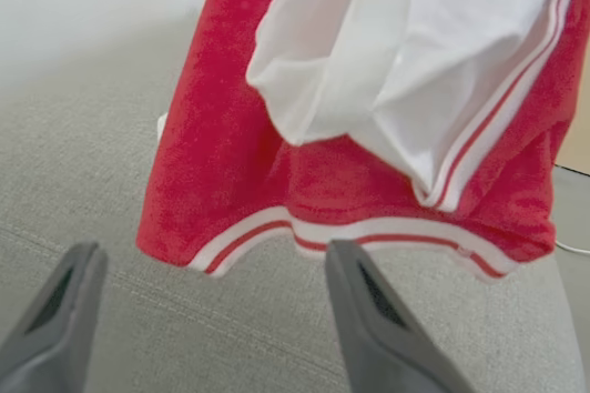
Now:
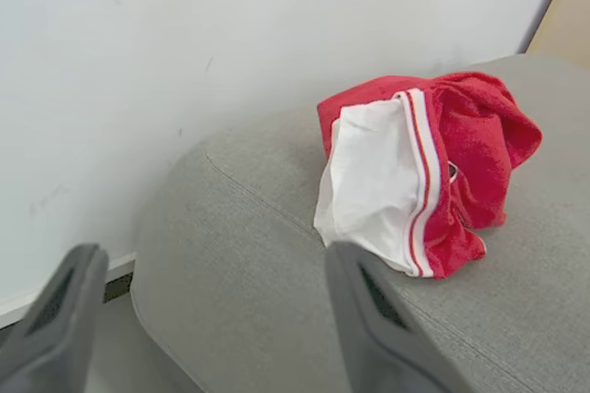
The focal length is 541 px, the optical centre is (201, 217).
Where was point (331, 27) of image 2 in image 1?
out of view
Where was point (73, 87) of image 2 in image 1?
out of view
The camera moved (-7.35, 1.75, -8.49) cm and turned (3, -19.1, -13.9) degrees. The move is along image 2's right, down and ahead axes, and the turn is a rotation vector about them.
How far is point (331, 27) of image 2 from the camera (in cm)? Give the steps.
In image 1: out of view, so can't triangulate
Depth ≈ 81.5 cm
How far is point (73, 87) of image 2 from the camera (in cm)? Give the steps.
In image 1: out of view, so can't triangulate
Depth ≈ 55.4 cm
